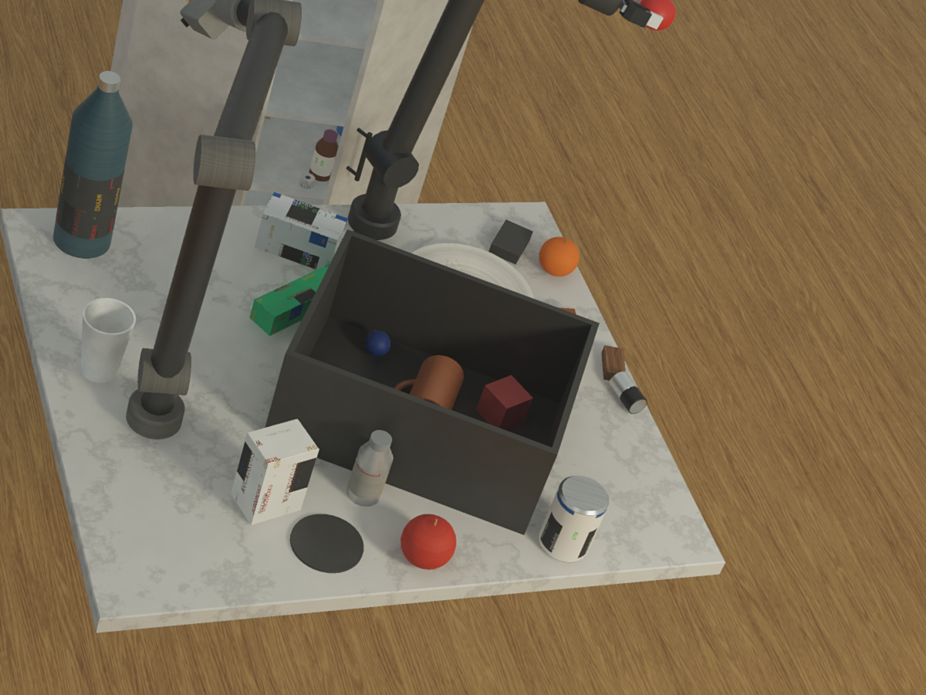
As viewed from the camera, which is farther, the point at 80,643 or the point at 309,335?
the point at 80,643

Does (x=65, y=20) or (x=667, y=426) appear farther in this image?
(x=65, y=20)

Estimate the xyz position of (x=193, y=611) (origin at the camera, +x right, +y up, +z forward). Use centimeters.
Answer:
(-35.3, -34.5, 268.9)

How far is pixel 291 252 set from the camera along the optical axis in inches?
126.94

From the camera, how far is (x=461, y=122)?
510.9 centimetres

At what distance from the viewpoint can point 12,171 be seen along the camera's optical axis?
14.919ft

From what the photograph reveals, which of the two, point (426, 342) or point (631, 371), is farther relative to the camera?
point (631, 371)

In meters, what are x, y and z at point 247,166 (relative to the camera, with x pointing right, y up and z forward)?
(-0.258, 0.217, 2.460)

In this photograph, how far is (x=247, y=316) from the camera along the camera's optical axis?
3.118m

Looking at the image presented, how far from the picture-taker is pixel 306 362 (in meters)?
2.832

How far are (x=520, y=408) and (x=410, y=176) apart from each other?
44.5 centimetres

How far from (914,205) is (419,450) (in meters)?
2.809

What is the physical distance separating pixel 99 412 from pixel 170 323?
0.249m

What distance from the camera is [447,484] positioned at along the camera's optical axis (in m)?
2.911

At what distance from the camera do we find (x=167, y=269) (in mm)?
3147

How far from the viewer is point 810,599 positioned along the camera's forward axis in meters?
4.223

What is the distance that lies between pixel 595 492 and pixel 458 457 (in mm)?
197
